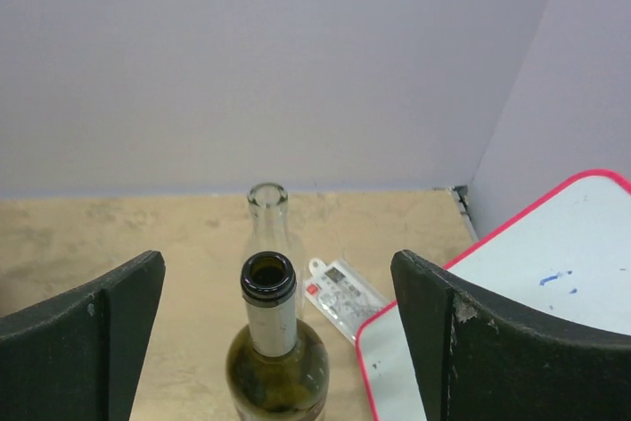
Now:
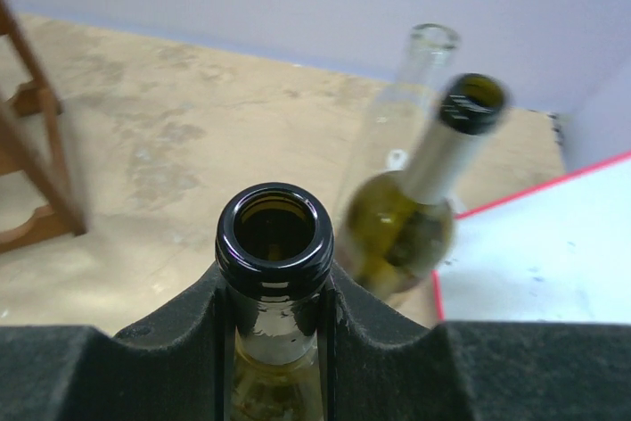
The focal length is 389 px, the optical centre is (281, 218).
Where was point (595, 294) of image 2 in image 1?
hidden
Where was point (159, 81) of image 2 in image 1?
[87, 239]
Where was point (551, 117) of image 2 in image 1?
[454, 190]
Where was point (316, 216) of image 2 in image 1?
moved
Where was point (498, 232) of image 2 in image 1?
hidden
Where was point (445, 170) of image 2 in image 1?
[275, 331]
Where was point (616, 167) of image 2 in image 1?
[483, 250]
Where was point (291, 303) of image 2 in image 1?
out of view
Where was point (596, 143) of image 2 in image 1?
[493, 208]
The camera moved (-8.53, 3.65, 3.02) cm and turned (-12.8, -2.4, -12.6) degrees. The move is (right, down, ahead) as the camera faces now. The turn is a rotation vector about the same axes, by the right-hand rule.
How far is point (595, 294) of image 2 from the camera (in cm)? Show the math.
Match in image 1: hidden, so can't triangulate
Depth ~ 30.3 cm
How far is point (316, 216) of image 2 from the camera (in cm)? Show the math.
Match in image 1: it moved, so can't triangulate
Depth ~ 9.5 cm
